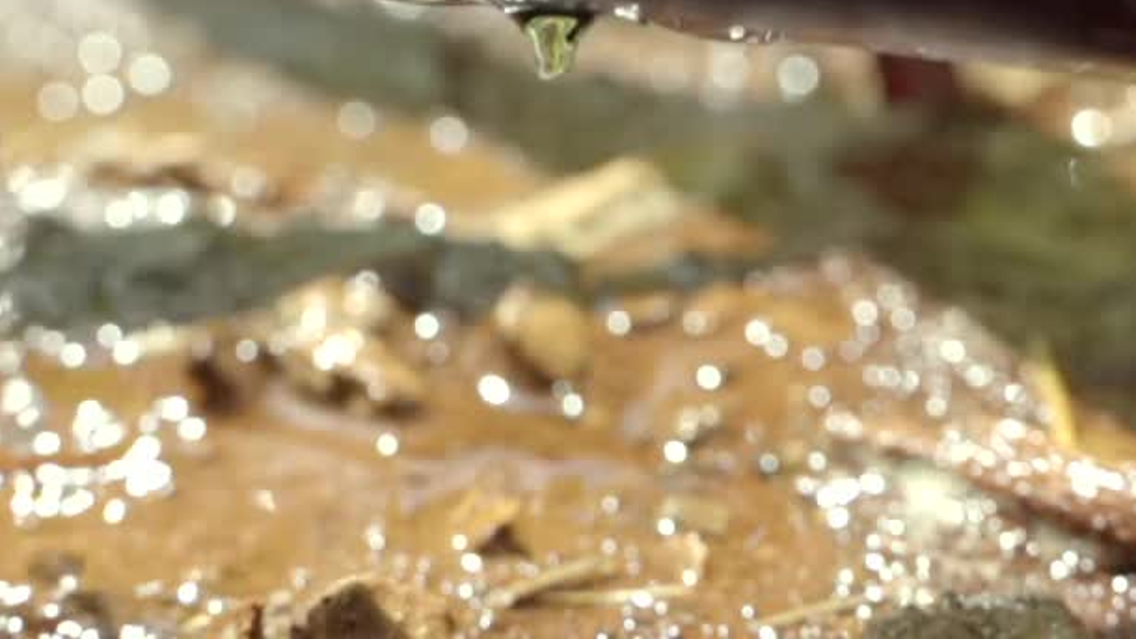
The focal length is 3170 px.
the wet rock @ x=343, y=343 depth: 21.9 centimeters
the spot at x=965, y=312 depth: 22.7 centimeters
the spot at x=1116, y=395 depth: 21.6 centimeters
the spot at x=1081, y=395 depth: 21.6 centimeters
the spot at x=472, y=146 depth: 26.0 centimeters
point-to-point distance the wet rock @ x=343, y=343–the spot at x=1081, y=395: 5.1 centimeters
